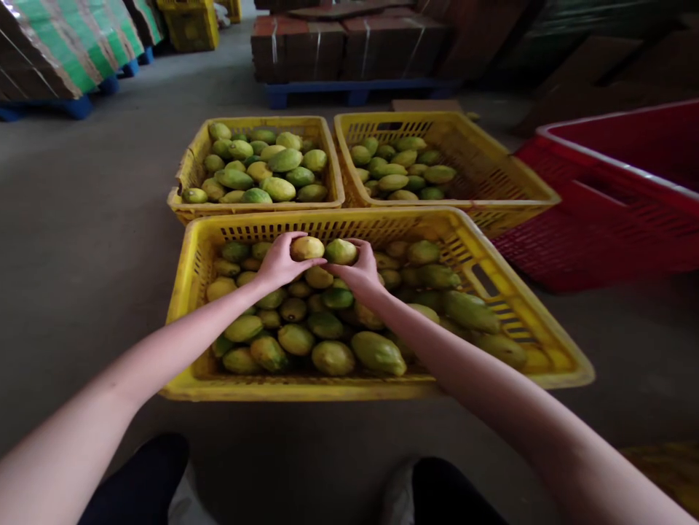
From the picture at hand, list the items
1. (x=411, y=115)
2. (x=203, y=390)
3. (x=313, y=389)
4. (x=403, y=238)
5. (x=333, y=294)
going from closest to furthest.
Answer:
(x=203, y=390) < (x=313, y=389) < (x=333, y=294) < (x=403, y=238) < (x=411, y=115)

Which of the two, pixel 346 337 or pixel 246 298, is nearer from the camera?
pixel 246 298

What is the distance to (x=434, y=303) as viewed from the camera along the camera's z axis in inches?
19.19

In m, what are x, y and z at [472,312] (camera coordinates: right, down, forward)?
(0.169, 0.097, 0.434)

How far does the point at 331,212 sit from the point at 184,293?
1.029 feet

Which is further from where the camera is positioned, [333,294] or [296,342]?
[333,294]

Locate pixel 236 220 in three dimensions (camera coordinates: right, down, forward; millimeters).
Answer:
(-201, -104, 384)

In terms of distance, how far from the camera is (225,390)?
230 mm

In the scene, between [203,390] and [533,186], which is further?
[533,186]

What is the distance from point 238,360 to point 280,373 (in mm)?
78

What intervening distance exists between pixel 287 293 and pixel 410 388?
27.9 cm

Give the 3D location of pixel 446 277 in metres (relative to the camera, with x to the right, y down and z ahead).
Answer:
(0.152, 0.032, 0.476)

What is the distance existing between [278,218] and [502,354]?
1.341 ft

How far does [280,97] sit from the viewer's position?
113.3 centimetres

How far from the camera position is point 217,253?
0.455 meters

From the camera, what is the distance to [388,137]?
797 mm

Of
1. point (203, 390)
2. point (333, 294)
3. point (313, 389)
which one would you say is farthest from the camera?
point (333, 294)

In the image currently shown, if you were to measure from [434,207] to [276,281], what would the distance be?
1.139 ft

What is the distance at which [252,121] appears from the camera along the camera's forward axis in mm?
619

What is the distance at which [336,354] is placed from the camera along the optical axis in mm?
363

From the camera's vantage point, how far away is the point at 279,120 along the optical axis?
636mm

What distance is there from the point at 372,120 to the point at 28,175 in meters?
1.399

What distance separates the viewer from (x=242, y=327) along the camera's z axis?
1.205 feet
